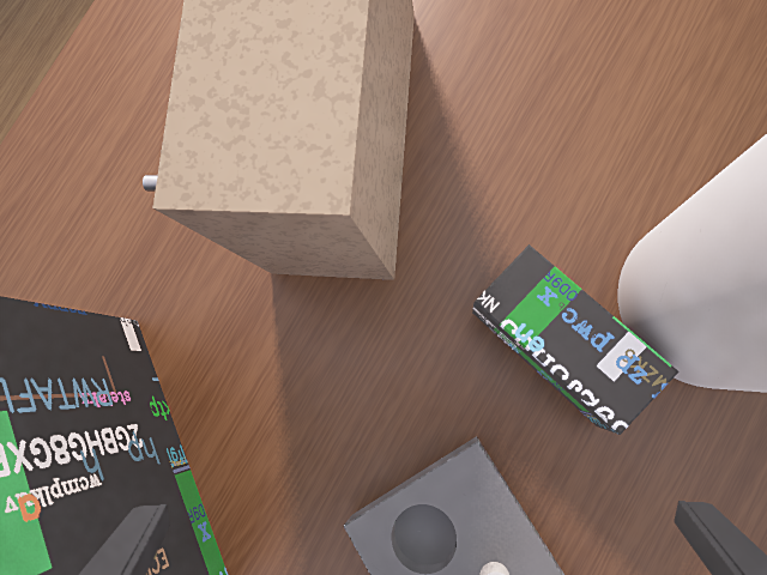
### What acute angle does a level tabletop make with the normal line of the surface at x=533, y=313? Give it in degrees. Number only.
90

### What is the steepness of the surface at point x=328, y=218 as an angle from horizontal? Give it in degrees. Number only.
88

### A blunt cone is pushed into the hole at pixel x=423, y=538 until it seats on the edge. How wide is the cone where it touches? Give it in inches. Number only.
1.0

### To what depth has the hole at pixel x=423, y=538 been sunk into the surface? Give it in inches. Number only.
0.4

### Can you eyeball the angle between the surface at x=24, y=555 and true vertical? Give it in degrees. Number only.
0

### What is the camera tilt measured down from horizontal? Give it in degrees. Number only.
77

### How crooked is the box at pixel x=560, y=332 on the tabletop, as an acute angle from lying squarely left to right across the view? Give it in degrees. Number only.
44

